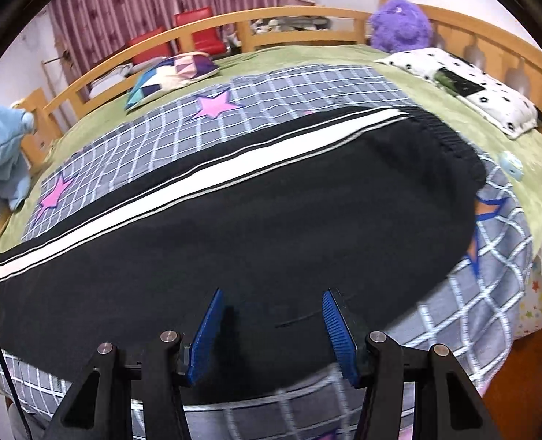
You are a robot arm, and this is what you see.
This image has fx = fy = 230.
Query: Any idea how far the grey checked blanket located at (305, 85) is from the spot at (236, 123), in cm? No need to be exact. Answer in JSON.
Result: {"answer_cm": 20}
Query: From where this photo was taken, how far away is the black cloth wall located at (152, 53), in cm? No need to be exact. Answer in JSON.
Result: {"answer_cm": null}
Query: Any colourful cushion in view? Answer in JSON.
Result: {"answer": true}
